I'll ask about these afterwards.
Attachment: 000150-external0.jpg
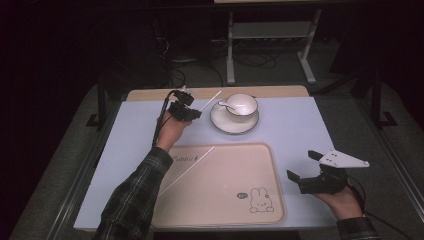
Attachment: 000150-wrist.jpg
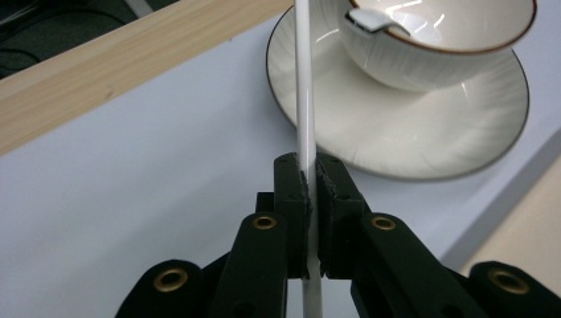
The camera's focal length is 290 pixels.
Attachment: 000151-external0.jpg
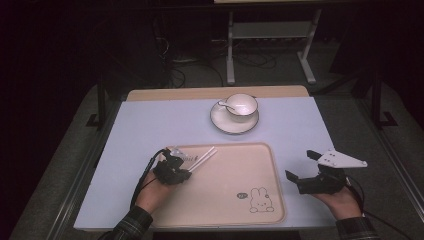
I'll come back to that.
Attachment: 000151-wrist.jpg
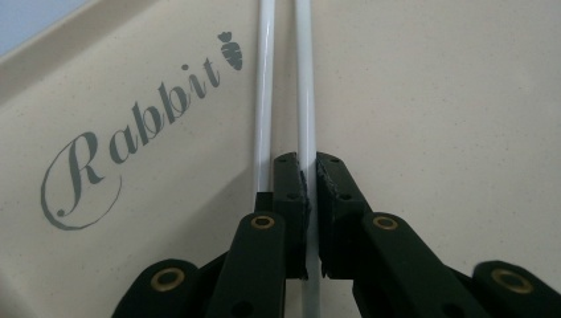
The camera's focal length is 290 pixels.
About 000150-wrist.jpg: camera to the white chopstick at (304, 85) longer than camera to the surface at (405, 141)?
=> nope
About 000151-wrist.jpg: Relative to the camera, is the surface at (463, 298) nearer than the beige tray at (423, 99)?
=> yep
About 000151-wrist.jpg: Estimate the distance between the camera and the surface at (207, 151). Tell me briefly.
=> The depth of the surface at (207, 151) is 121 millimeters.
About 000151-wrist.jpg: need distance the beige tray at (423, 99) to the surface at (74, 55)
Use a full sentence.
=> The distance from the beige tray at (423, 99) to the surface at (74, 55) is 158 millimeters.
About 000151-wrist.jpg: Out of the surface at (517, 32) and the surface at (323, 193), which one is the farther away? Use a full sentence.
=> Of the surface at (517, 32) and the surface at (323, 193), the more distant from the viewpoint is the surface at (517, 32).
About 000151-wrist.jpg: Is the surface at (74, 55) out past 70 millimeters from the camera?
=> yep
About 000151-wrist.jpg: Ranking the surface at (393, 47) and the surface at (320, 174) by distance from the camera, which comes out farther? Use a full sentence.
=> Between the surface at (393, 47) and the surface at (320, 174), the object deeper in the scene is the surface at (393, 47).
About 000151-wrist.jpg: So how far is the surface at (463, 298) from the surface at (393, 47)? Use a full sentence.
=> The surface at (393, 47) lies at a distance from the surface at (463, 298) of about 122 millimeters.
